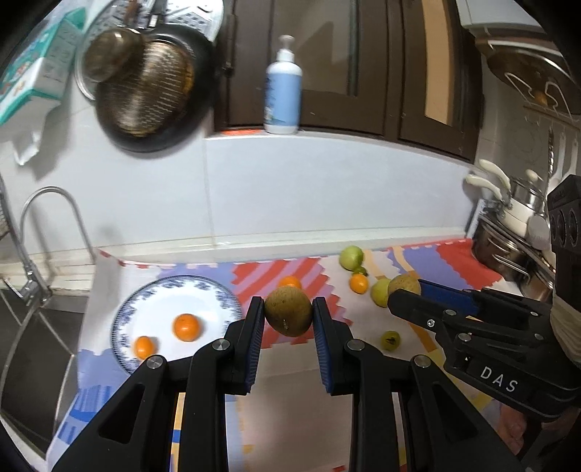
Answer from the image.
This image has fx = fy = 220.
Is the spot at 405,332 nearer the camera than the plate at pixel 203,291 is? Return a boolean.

true

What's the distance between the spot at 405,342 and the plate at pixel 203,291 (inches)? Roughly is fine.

13

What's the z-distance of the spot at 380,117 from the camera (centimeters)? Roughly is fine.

40

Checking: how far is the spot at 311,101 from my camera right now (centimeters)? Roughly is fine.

37

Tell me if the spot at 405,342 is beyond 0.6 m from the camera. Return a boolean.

false

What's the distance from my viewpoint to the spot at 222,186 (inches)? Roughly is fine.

14

